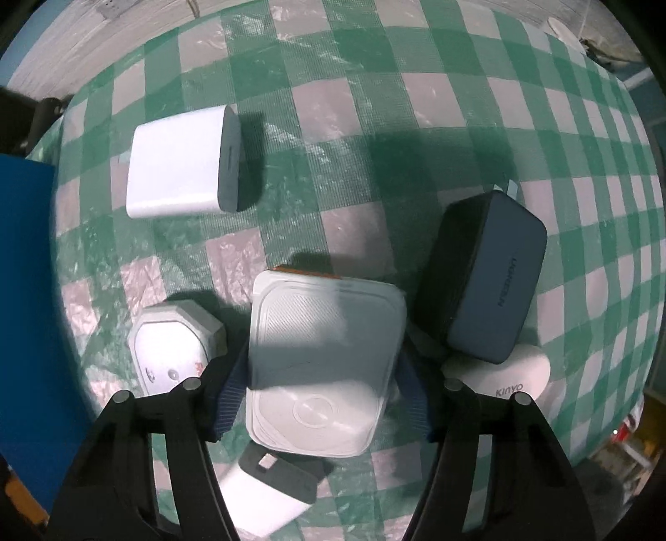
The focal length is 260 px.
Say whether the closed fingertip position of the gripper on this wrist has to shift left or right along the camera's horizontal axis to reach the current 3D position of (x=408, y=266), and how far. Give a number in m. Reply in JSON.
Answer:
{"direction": "right", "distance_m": 0.040}

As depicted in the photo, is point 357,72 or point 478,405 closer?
point 478,405

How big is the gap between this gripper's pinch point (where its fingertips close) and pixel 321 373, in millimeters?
37

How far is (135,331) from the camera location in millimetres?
99

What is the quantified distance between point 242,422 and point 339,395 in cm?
7.2

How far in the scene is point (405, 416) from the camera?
121 mm

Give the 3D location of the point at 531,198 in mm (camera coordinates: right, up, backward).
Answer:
(123, 42, -110)

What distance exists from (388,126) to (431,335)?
0.10 m

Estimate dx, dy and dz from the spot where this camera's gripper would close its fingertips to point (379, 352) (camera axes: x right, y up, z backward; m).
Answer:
(0.020, 0.005, 0.037)

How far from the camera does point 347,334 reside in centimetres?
9.2

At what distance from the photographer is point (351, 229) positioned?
0.12 metres

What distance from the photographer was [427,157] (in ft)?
0.37

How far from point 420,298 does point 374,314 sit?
0.111 feet

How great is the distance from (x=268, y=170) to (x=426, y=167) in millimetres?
77

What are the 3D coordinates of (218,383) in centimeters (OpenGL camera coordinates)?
(-3.5, -3.9, -7.6)

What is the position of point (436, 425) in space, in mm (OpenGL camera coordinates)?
(33, -46, -60)

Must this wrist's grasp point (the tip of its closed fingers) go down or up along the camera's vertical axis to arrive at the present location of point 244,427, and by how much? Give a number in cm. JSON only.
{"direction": "down", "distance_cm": 5.5}

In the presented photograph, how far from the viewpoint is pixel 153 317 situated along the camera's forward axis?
0.10m

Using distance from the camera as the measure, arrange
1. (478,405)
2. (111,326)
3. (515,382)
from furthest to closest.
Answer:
(111,326), (515,382), (478,405)

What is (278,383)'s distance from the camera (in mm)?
93

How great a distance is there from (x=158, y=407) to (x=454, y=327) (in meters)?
0.11

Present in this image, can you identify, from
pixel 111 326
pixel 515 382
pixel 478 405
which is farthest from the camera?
pixel 111 326

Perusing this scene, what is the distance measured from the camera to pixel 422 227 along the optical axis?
0.12 metres

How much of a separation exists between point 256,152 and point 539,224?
0.14 metres

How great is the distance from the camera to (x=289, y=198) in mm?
116

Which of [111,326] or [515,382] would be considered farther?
[111,326]

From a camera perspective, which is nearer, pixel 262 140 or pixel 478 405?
pixel 478 405
